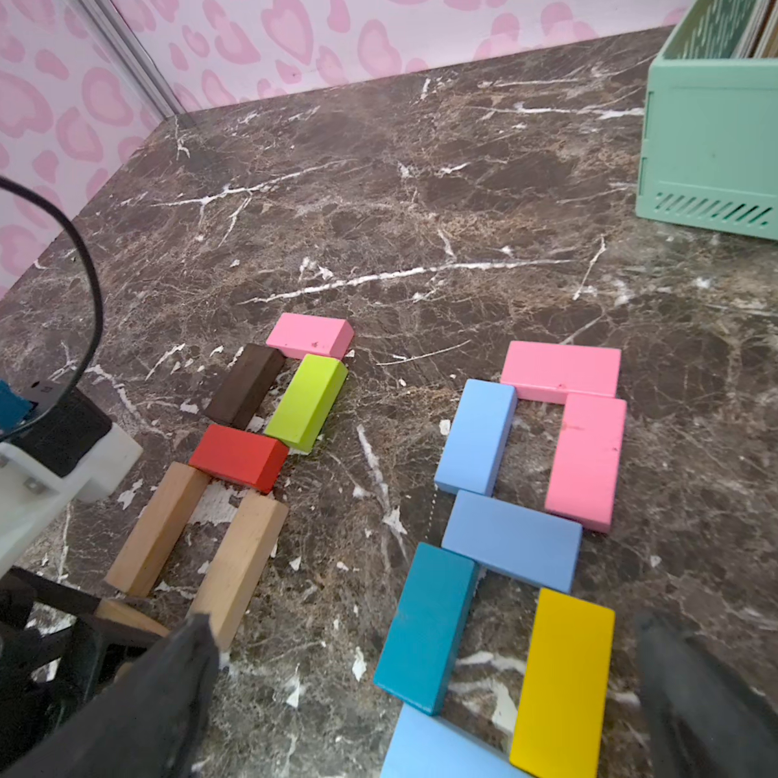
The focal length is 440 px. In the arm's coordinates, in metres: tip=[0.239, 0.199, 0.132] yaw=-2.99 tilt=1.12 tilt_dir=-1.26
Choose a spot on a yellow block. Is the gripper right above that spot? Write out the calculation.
Yellow block: at (559, 725)
Spot straight below the gripper: (511, 684)
Offset right in the picture ≈ 0.019 m
Offset up in the picture ≈ -0.013 m
Picture right, in the arm's axes = (cos(yaw), sin(yaw)) = (cos(-2.99), sin(-2.99)) = (-0.989, -0.151)
Picture up, in the arm's axes = (-sin(yaw), cos(yaw)) = (0.151, -0.989)
Move = offset right · picture right + offset up · picture up = 0.019 · (-0.989, -0.151) + (-0.013) · (0.151, -0.989) = (-0.021, 0.010) m
New position = tip + move = (0.239, 0.199) + (-0.021, 0.010) = (0.218, 0.209) m
Length of the move = √((-0.021)² + 0.010²) = 0.023 m
Lined up (within 0.02 m)? 0.023 ≥ 0.02, so no
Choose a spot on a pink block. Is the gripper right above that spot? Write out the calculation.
Pink block: at (593, 423)
Spot straight below the gripper: (511, 684)
Offset right in the picture ≈ 0.056 m
Offset up in the picture ≈ 0.102 m
Picture right, in the arm's axes = (cos(yaw), sin(yaw)) = (cos(-2.99), sin(-2.99)) = (-0.989, -0.151)
Picture up, in the arm's axes = (-sin(yaw), cos(yaw)) = (0.151, -0.989)
Move = offset right · picture right + offset up · picture up = 0.056 · (-0.989, -0.151) + 0.102 · (0.151, -0.989) = (-0.040, -0.109) m
New position = tip + move = (0.239, 0.199) + (-0.040, -0.109) = (0.199, 0.090) m
Length of the move = √((-0.040)² + (-0.109)²) = 0.116 m
Lined up (within 0.02 m)? 0.116 ≥ 0.02, so no
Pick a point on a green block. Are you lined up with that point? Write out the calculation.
Green block: at (295, 425)
Spot straight below the gripper: (511, 684)
Offset right in the picture ≈ -0.120 m
Offset up in the picture ≈ 0.132 m
Picture right, in the arm's axes = (cos(yaw), sin(yaw)) = (cos(-2.99), sin(-2.99)) = (-0.989, -0.151)
Picture up, in the arm's axes = (-sin(yaw), cos(yaw)) = (0.151, -0.989)
Move = offset right · picture right + offset up · picture up = -0.120 · (-0.989, -0.151) + 0.132 · (0.151, -0.989) = (0.139, -0.112) m
New position = tip + move = (0.239, 0.199) + (0.139, -0.112) = (0.378, 0.087) m
Length of the move = √(0.139² + (-0.112)²) = 0.179 m
Lined up (within 0.02 m)? 0.179 ≥ 0.02, so no
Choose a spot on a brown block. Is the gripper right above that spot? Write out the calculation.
Brown block: at (135, 571)
Spot straight below the gripper: (511, 684)
Offset right in the picture ≈ -0.215 m
Offset up in the picture ≈ 0.055 m
Picture right, in the arm's axes = (cos(yaw), sin(yaw)) = (cos(-2.99), sin(-2.99)) = (-0.989, -0.151)
Picture up, in the arm's axes = (-sin(yaw), cos(yaw)) = (0.151, -0.989)
Move = offset right · picture right + offset up · picture up = -0.215 · (-0.989, -0.151) + 0.055 · (0.151, -0.989) = (0.221, -0.022) m
New position = tip + move = (0.239, 0.199) + (0.221, -0.022) = (0.460, 0.177) m
Length of the move = √(0.221² + (-0.022)²) = 0.222 m
Lined up (within 0.02 m)? 0.222 ≥ 0.02, so no
